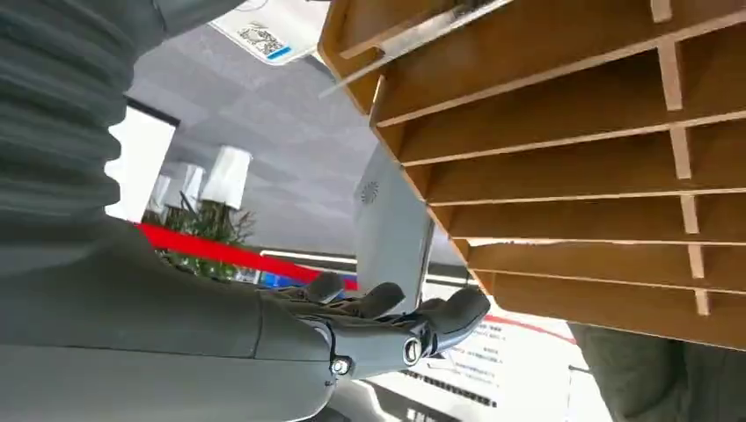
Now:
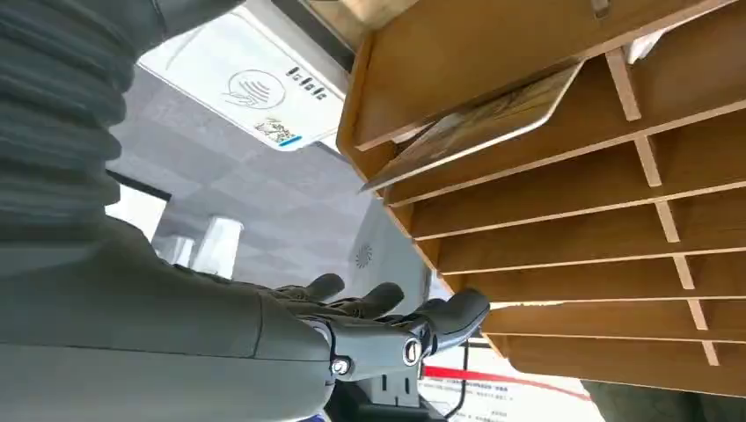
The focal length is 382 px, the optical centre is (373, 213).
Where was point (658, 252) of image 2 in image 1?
[665, 190]
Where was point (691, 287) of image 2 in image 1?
[695, 230]
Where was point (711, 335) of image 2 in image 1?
[706, 283]
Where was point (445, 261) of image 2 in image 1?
[435, 191]
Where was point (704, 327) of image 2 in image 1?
[700, 275]
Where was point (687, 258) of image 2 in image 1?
[696, 197]
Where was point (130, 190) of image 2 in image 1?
[139, 114]
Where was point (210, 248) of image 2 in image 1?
[220, 178]
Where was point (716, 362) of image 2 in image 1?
[706, 312]
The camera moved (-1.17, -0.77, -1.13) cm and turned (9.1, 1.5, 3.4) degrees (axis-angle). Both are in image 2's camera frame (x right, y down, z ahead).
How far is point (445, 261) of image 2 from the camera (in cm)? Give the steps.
Same point in image 1: (435, 191)
Lens distortion: small
Corrected for the turn = (435, 191) rotated by (-9.1, -1.5, -3.4) degrees = (425, 248)
Disparity in x = 425 - 445 = -20 px
Pixels from centre = 425 - 373 = 52 px
Depth = (focal length * move right - pixels from centre * move ahead) / disparity = (382 * (-1.17) - 52 * (-1.13)) / (-20) = (-446.94 - (-58.76)) / (-20) = -388.18 / (-20) = 19.4 cm
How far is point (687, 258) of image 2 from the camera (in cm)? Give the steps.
Same point in image 1: (696, 197)
Lens distortion: small
Corrected for the turn = (696, 197) rotated by (-9.1, -1.5, -3.4) degrees = (680, 239)
Disparity in y = 239 - 258 = -19 px
Pixels from centre = 239 - 213 = 26 px
Depth = (focal length * move down - pixels from centre * move ahead) / disparity = (382 * (-0.77) - 26 * (-1.13)) / (-19) = (-294.14 - (-29.38)) / (-19) = -264.76 / (-19) = 13.9 cm
